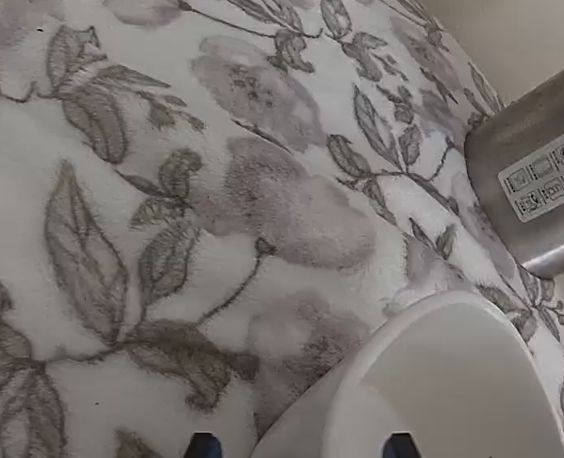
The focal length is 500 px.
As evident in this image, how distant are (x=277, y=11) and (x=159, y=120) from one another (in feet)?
0.441

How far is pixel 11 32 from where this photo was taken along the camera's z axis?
0.560 ft

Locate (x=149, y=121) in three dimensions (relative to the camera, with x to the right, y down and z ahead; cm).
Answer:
(-5.1, -4.3, 18.4)

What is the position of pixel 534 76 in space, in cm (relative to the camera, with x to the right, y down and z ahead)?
(23.9, -15.8, 41.9)

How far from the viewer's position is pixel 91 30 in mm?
195

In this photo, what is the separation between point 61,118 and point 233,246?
0.265ft

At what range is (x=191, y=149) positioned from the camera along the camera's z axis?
0.187 meters

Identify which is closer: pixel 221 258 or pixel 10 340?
pixel 10 340

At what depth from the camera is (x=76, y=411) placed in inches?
5.02

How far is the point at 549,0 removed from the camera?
0.376 m

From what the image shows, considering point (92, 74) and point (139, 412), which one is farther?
point (92, 74)

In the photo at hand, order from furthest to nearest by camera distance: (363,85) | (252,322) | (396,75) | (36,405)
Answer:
(396,75)
(363,85)
(252,322)
(36,405)

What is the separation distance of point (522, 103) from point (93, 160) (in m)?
0.272

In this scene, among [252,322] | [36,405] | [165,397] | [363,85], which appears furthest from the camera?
[363,85]

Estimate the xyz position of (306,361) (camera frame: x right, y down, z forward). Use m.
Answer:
(0.009, 0.049, 0.178)

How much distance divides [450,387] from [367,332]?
4.3cm

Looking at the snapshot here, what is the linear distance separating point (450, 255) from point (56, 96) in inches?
7.99

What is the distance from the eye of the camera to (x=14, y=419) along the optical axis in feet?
0.383

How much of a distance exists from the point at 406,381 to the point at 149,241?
112mm

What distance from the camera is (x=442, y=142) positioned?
1.032 feet

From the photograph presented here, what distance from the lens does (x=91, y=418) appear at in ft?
0.423

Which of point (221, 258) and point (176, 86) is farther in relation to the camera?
point (176, 86)

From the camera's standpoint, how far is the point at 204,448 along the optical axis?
102mm
